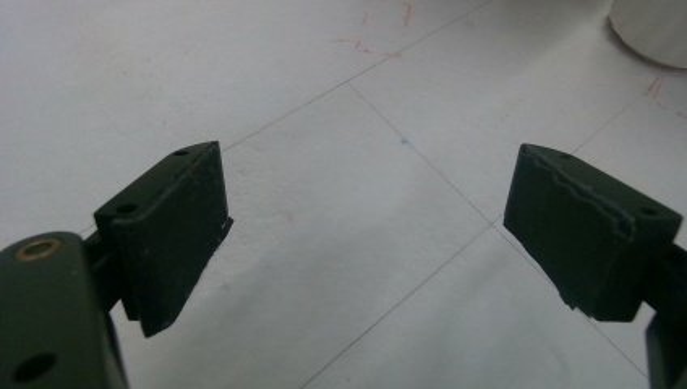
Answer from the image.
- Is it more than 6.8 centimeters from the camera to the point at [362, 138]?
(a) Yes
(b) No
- (a) Yes
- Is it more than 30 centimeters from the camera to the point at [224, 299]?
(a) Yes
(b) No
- (b) No
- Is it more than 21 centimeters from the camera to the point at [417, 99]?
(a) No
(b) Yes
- (a) No
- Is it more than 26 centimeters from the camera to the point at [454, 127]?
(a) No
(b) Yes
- (a) No
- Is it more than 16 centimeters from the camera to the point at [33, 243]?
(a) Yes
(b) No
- (b) No
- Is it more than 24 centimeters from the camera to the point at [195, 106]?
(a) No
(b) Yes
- (a) No
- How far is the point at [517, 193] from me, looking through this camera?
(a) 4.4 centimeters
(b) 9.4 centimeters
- (b) 9.4 centimeters
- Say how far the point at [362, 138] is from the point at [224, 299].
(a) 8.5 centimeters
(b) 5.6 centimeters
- (a) 8.5 centimeters
